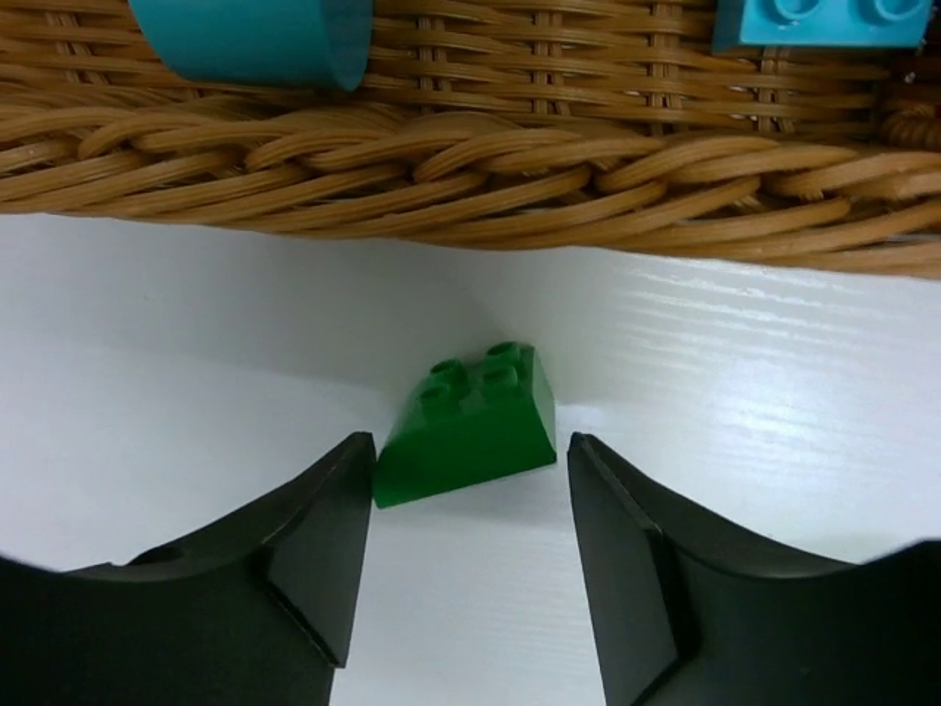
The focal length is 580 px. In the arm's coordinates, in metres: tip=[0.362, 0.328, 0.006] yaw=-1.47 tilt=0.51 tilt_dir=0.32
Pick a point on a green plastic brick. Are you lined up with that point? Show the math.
Green plastic brick: at (475, 425)
Where the gripper would land: (470, 444)
Offset right in the picture: about 0.003 m
Offset up in the picture: about 0.013 m
Picture right, in the arm's axes = (cos(yaw), sin(yaw)) = (cos(-1.47), sin(-1.47)) = (0.101, -0.995)
Picture up, in the arm's axes = (-sin(yaw), cos(yaw)) = (0.995, 0.101)
Move = offset right * picture right + offset up * picture up = 0.003 * (0.101, -0.995) + 0.013 * (0.995, 0.101) = (0.013, -0.002) m
New position = tip + move = (0.362, 0.328) + (0.013, -0.002) = (0.375, 0.326) m
Length of the move = sqrt(0.013^2 + (-0.002)^2) = 0.013 m
Lined up (within 0.02 m)? 0.013 < 0.02, so yes
